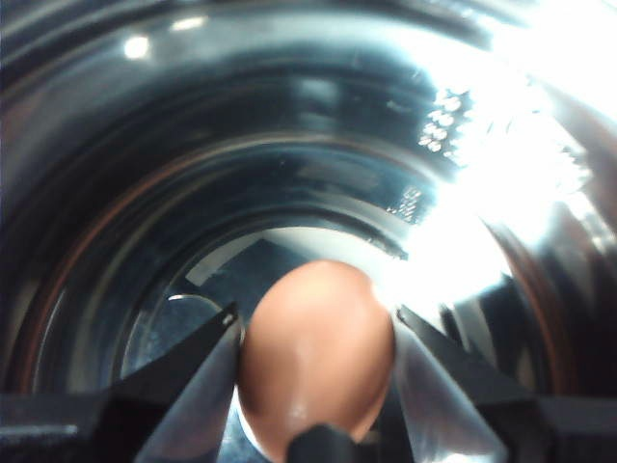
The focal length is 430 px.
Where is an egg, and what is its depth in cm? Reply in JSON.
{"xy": [318, 354], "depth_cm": 10.1}
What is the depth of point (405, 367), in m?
0.111
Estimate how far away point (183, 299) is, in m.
0.205
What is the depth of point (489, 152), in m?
0.148
